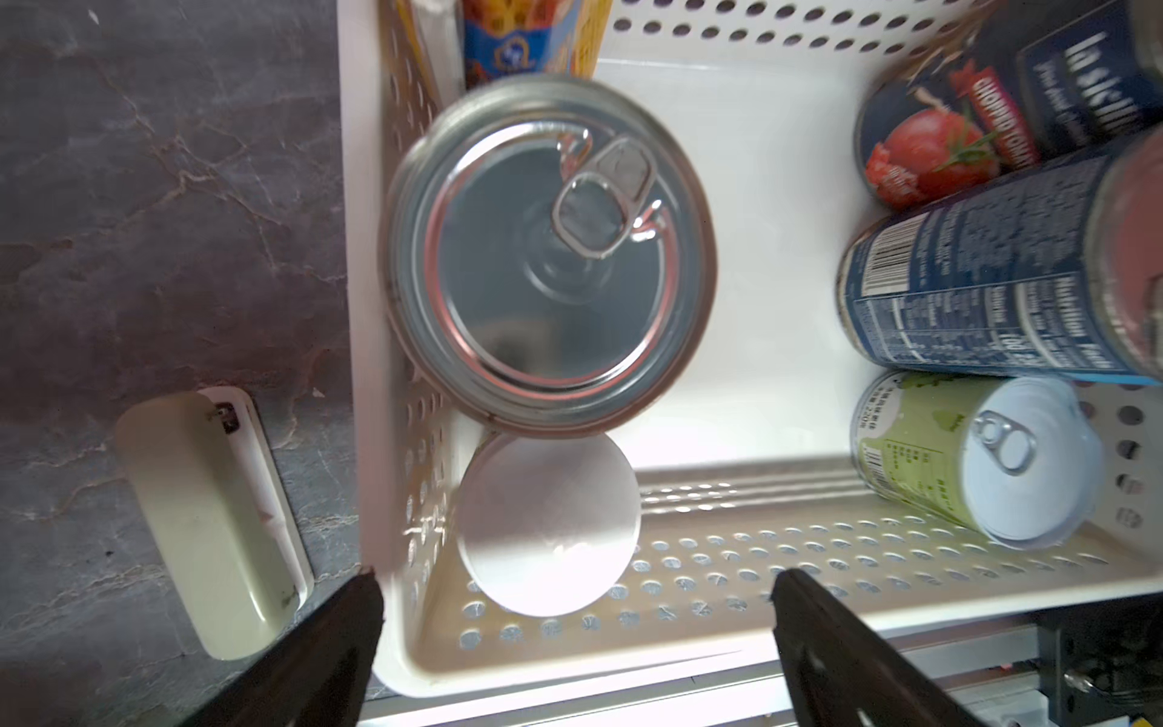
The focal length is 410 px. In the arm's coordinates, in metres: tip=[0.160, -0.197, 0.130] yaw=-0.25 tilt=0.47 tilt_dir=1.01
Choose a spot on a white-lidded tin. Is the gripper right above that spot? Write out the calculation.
White-lidded tin: at (547, 523)
Spot straight below the gripper: (555, 510)
Error right in the picture ≈ -0.002 m
Error up in the picture ≈ -0.004 m
Picture right, in the arm's axes = (cos(yaw), sin(yaw)) = (cos(-0.25), sin(-0.25)) = (0.969, -0.247)
Picture up, in the arm's axes = (-sin(yaw), cos(yaw)) = (0.247, 0.969)
Move = error right × picture right + error up × picture up = -0.002 × (0.969, -0.247) + (-0.004) × (0.247, 0.969) = (-0.003, -0.003) m
Goal = tip + move = (0.160, -0.197) + (-0.003, -0.003) = (0.157, -0.200) m
Length of the move = √((-0.003)² + (-0.003)²) = 0.004 m
Lined up (within 0.02 m)? 0.004 < 0.02, so yes
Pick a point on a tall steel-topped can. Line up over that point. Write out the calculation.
Tall steel-topped can: at (551, 251)
Spot straight below the gripper: (555, 510)
Error right in the picture ≈ -0.004 m
Error up in the picture ≈ 0.077 m
Picture right, in the arm's axes = (cos(yaw), sin(yaw)) = (cos(-0.25), sin(-0.25)) = (0.969, -0.247)
Picture up, in the arm's axes = (-sin(yaw), cos(yaw)) = (0.247, 0.969)
Move = error right × picture right + error up × picture up = -0.004 × (0.969, -0.247) + 0.077 × (0.247, 0.969) = (0.015, 0.076) m
Goal = tip + move = (0.160, -0.197) + (0.015, 0.076) = (0.175, -0.121) m
Length of the move = √(0.015² + 0.076²) = 0.077 m
Already lined up (within 0.02 m)? 0.077 ≥ 0.02, so no
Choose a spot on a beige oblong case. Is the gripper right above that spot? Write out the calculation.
Beige oblong case: at (208, 516)
Spot straight below the gripper: (555, 510)
Error right in the picture ≈ -0.133 m
Error up in the picture ≈ -0.008 m
Picture right, in the arm's axes = (cos(yaw), sin(yaw)) = (cos(-0.25), sin(-0.25)) = (0.969, -0.247)
Picture up, in the arm's axes = (-sin(yaw), cos(yaw)) = (0.247, 0.969)
Move = error right × picture right + error up × picture up = -0.133 × (0.969, -0.247) + (-0.008) × (0.247, 0.969) = (-0.131, 0.025) m
Goal = tip + move = (0.160, -0.197) + (-0.131, 0.025) = (0.029, -0.172) m
Length of the move = √((-0.131)² + 0.025²) = 0.133 m
Lined up (within 0.02 m)? 0.133 ≥ 0.02, so no
